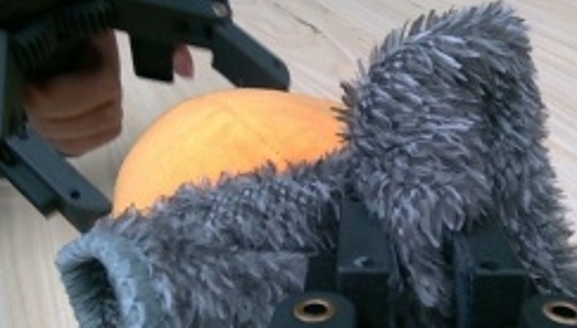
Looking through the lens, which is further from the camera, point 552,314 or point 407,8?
point 407,8

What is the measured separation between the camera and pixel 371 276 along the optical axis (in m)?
0.073

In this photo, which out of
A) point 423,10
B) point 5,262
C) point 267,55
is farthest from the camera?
point 423,10

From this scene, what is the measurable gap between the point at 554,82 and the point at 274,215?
0.272 m

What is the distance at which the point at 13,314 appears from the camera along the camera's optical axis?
273 mm

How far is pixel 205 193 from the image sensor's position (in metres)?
0.100

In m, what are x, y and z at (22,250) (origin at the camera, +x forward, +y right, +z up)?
(0.311, -0.148, -0.050)

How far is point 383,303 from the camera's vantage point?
0.239 feet

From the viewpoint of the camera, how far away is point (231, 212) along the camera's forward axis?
0.315ft

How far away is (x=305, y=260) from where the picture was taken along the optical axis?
9.2cm

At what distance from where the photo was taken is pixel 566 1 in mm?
372

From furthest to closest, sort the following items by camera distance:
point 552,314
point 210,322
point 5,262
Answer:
point 5,262 > point 210,322 > point 552,314

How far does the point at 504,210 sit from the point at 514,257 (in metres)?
0.019

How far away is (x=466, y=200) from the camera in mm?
83

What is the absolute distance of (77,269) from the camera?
0.100m

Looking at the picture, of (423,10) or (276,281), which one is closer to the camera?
(276,281)

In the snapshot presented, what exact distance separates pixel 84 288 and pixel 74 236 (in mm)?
224

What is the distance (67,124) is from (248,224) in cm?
18.2

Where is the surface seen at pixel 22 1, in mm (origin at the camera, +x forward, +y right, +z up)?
(204, -95, 59)

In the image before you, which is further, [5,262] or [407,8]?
[407,8]

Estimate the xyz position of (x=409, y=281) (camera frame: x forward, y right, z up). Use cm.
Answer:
(8.0, 2.0, -1.9)

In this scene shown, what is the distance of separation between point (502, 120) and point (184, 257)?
0.203 ft

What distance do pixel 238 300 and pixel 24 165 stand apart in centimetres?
11.5
